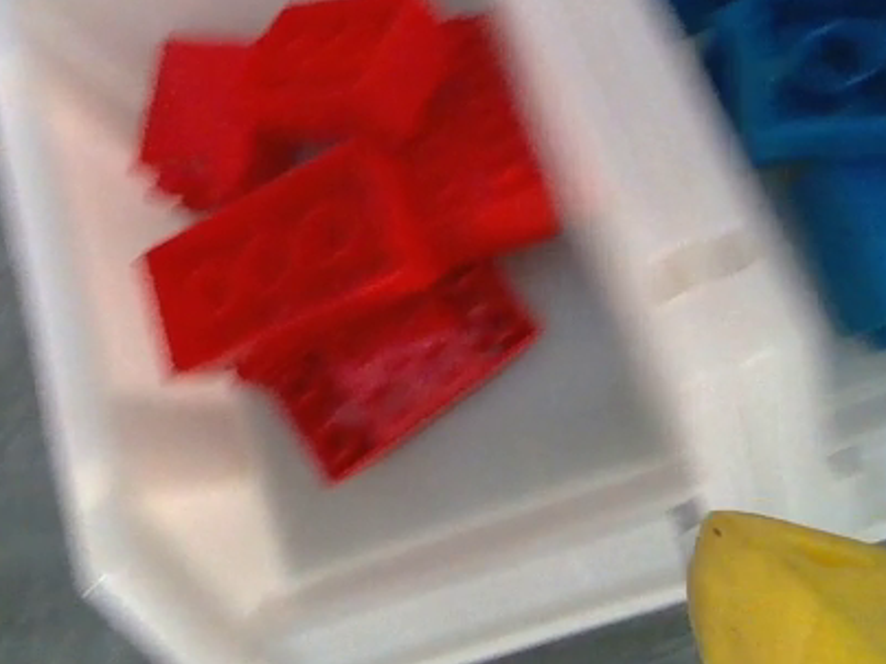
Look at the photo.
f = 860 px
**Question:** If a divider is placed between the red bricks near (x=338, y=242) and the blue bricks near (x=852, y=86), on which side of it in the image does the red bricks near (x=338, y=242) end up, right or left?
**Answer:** left

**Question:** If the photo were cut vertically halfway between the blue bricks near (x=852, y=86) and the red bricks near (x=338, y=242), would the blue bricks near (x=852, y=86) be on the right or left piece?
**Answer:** right

